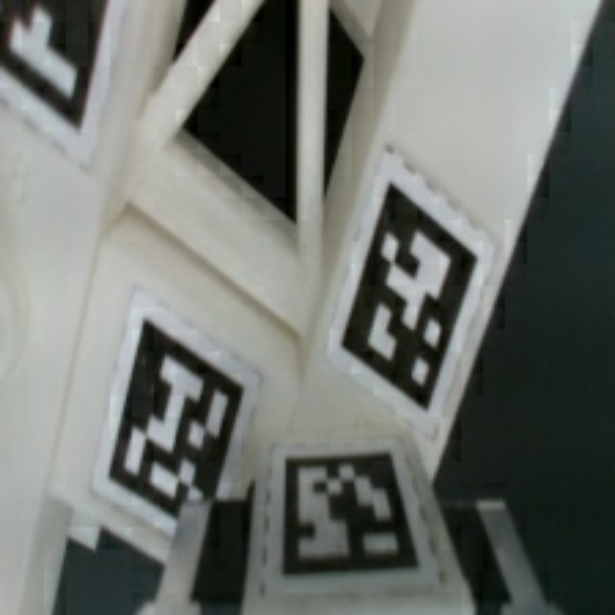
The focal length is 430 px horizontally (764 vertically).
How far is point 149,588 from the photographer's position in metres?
0.203

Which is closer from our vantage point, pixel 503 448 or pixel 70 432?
pixel 70 432

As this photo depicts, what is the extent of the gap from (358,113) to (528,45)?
0.038 m

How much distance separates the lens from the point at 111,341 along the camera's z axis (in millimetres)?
86

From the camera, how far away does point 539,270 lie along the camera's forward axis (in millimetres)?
187

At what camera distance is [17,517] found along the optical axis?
9.0cm

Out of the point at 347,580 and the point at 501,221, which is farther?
the point at 501,221

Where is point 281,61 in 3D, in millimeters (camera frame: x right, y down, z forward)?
(-12, -52, 165)

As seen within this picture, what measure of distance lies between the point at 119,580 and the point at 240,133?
129 millimetres

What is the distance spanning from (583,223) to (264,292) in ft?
0.511

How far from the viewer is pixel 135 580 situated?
0.663 feet

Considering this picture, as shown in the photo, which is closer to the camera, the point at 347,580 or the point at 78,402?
the point at 347,580

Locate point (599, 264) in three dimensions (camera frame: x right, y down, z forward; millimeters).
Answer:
(126, -9, 190)

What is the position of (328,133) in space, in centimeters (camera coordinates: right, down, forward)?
(0.6, -3.8, 17.1)

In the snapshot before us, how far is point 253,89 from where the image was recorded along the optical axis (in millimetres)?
165

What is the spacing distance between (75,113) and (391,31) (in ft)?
0.209

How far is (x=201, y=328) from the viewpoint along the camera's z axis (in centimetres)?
8.8

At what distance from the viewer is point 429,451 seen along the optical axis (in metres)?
0.096

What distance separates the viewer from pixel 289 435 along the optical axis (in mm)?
93

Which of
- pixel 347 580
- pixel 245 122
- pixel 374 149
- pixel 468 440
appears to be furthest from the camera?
pixel 468 440

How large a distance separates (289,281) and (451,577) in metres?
0.049

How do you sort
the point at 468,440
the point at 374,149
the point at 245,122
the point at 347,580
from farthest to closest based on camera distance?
the point at 468,440 → the point at 245,122 → the point at 374,149 → the point at 347,580

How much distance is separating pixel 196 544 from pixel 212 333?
0.027 meters
